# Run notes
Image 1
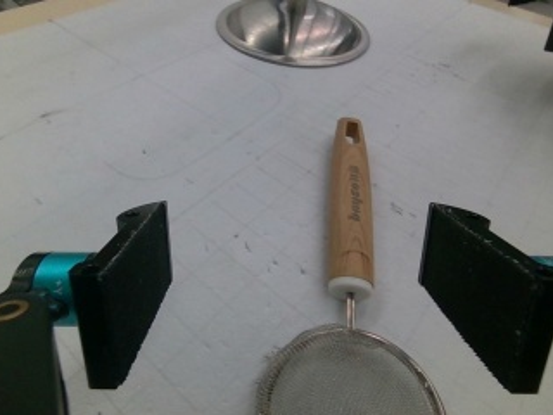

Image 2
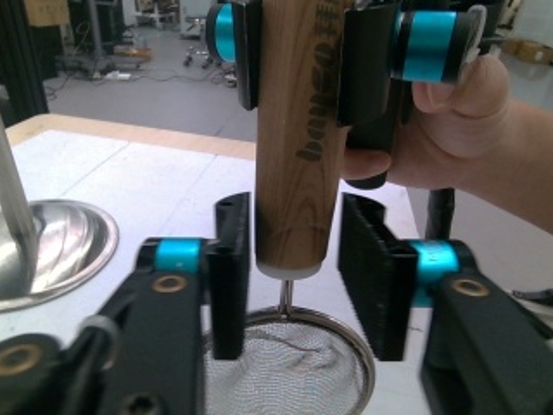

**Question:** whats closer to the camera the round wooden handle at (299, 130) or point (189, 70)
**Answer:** round wooden handle at (299, 130)

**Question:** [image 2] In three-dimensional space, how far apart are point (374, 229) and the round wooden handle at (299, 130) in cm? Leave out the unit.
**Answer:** 2.6

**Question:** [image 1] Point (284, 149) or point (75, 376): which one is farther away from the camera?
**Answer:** point (284, 149)

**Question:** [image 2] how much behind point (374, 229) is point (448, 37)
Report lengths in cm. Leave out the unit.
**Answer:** 2.4

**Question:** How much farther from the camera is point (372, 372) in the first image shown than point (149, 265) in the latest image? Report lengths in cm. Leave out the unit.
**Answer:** 9.0

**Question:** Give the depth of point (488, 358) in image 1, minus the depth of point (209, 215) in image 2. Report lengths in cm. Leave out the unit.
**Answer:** -30.3

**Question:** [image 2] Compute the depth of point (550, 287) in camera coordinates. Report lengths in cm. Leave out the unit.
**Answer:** 134.6

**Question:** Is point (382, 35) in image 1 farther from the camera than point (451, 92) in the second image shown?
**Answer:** yes

